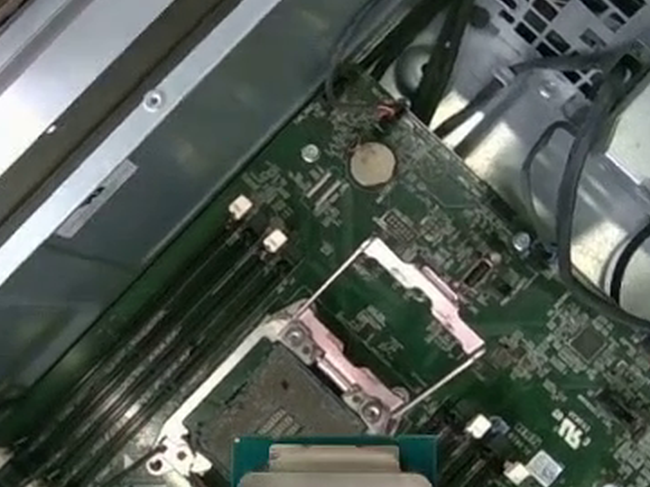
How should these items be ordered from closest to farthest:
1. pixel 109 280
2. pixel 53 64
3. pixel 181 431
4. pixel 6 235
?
1. pixel 6 235
2. pixel 109 280
3. pixel 181 431
4. pixel 53 64

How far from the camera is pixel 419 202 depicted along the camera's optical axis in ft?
1.054

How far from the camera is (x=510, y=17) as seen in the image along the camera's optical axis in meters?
0.329

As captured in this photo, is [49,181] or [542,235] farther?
[542,235]

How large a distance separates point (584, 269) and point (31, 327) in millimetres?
240

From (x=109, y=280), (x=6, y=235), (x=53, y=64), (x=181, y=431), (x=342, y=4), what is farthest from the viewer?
(x=53, y=64)

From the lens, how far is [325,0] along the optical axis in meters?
0.240

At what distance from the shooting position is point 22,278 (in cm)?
20.6

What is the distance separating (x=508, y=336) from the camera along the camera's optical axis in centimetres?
31.6

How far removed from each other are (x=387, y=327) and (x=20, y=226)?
183 mm

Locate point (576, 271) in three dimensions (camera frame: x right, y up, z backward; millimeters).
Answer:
(110, -12, -317)

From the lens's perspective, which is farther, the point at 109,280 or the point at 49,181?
the point at 109,280

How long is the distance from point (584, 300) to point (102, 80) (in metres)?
0.223

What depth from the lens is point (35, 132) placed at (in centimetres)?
34.4

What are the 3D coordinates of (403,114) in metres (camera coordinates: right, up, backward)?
(0.035, 0.057, -0.323)

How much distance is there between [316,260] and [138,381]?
0.094 meters

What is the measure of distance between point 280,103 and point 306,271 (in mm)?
74

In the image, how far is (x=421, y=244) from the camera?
319 millimetres

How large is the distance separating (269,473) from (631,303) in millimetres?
235

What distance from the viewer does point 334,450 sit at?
161 mm

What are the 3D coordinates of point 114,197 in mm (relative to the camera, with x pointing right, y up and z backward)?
(-65, 14, -219)

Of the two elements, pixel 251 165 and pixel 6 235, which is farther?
pixel 251 165

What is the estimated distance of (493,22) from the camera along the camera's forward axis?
1.126ft
